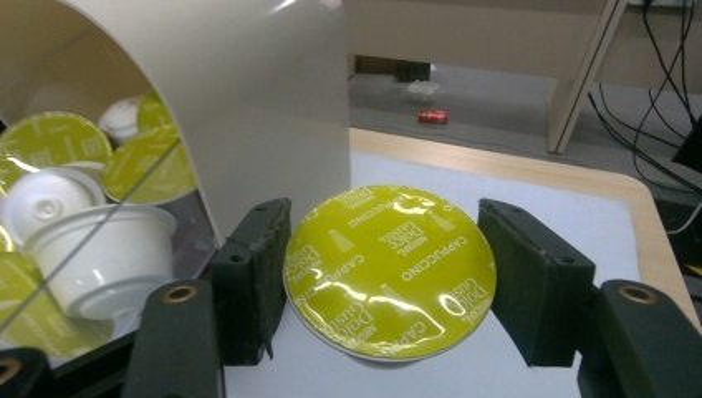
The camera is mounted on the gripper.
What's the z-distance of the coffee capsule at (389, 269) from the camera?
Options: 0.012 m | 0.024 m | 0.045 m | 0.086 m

0.086 m

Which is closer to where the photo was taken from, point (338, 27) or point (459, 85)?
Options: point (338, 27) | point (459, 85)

point (338, 27)

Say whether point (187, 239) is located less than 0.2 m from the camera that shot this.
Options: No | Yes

Yes

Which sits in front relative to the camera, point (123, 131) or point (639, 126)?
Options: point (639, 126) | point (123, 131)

point (123, 131)

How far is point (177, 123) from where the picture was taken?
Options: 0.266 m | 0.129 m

0.129 m

